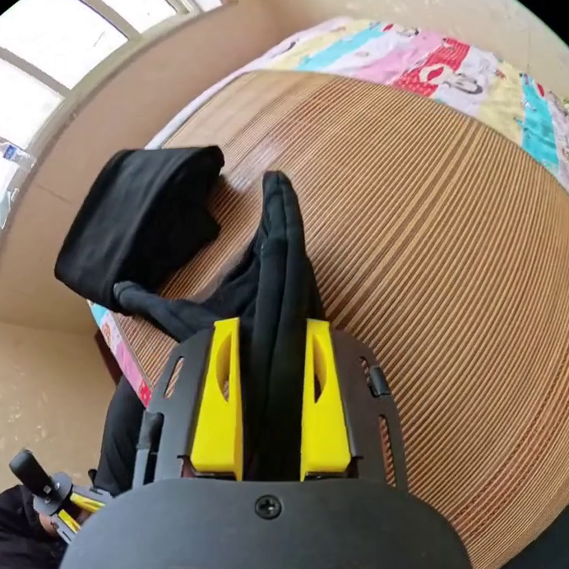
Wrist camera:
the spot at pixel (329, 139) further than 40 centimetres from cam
No
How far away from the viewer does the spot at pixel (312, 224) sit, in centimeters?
21.3
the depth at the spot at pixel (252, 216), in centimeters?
23.2
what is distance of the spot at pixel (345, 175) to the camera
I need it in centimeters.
22.0
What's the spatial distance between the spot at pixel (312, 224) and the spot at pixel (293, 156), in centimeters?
9.2
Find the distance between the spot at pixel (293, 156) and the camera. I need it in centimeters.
24.0
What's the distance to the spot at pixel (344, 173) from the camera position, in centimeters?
22.2
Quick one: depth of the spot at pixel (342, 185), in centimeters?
21.8
